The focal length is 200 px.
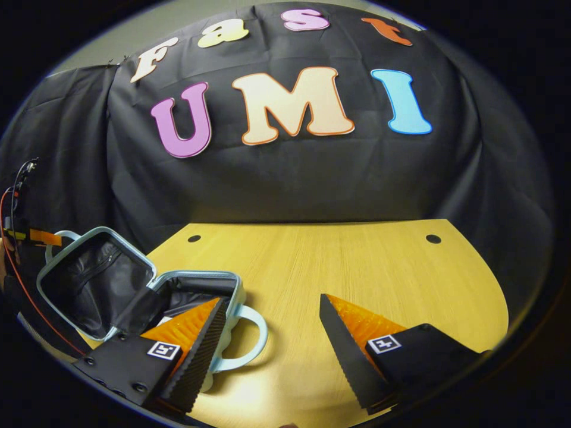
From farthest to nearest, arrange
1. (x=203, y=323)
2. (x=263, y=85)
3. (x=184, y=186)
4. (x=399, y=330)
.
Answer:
(x=184, y=186)
(x=263, y=85)
(x=203, y=323)
(x=399, y=330)

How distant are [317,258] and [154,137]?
784 millimetres

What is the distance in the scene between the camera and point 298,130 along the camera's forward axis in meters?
0.544

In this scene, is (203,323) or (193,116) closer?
(203,323)

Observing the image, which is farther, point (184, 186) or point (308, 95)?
point (184, 186)

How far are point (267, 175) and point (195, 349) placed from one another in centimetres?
59.6

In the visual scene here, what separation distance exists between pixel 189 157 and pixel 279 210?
0.401 m

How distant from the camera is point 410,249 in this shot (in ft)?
1.583

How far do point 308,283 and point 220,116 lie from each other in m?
0.635

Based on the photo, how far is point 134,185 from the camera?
66.3 centimetres

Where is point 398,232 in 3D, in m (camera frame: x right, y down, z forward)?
(0.397, 0.070, 0.580)

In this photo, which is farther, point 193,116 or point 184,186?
point 184,186

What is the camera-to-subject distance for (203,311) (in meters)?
0.114

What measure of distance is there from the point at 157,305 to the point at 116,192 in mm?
775

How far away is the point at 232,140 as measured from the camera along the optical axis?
1.867ft

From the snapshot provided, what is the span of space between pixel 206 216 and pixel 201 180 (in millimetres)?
173

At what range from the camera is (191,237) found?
665 mm

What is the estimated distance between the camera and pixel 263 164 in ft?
1.980

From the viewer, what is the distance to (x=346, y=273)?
43.9cm

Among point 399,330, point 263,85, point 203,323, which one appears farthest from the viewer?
point 263,85

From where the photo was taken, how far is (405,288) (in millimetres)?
353

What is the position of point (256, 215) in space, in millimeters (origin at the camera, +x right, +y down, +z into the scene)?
(-108, 6, 691)

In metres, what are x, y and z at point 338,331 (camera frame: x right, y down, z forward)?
(0.036, 0.084, 0.096)
